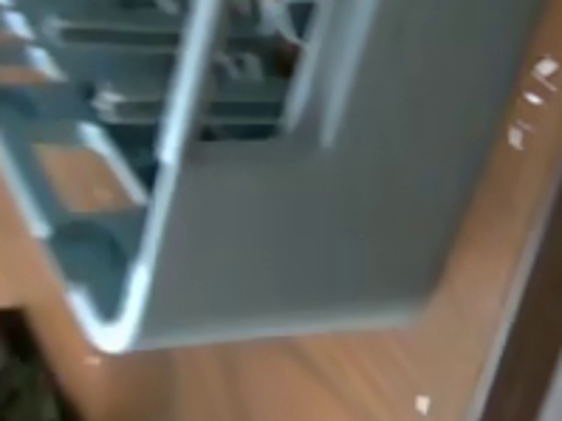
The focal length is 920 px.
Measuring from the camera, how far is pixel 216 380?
0.431 metres

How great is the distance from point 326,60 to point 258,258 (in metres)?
0.058

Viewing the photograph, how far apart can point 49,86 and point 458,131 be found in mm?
193

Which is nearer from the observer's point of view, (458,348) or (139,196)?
(458,348)

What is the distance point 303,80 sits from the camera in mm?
244

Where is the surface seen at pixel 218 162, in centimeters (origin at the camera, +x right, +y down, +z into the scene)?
(-1.5, -1.2, 23.3)

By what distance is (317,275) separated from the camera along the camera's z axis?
272mm

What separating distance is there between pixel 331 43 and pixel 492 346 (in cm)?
10.5

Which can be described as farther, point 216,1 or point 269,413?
point 269,413

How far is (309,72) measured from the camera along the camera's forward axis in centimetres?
24.2

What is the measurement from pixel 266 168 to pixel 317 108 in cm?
2.1

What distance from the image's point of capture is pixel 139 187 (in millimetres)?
338

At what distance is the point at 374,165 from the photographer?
10.10 inches

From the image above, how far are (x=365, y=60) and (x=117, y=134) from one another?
15.8 cm

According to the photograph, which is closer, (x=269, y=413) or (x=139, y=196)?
(x=139, y=196)

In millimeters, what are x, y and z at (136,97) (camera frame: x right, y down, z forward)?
(-58, -47, 384)

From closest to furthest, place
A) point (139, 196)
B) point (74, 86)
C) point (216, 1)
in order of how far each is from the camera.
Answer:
1. point (216, 1)
2. point (139, 196)
3. point (74, 86)

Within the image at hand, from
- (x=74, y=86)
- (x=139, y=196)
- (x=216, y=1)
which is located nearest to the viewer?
(x=216, y=1)

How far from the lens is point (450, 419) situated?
298mm

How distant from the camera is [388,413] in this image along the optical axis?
327 millimetres

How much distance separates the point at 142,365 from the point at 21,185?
0.193m

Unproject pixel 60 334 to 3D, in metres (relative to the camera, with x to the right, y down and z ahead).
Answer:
(-0.132, 0.074, 0.601)

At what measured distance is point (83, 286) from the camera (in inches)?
11.38
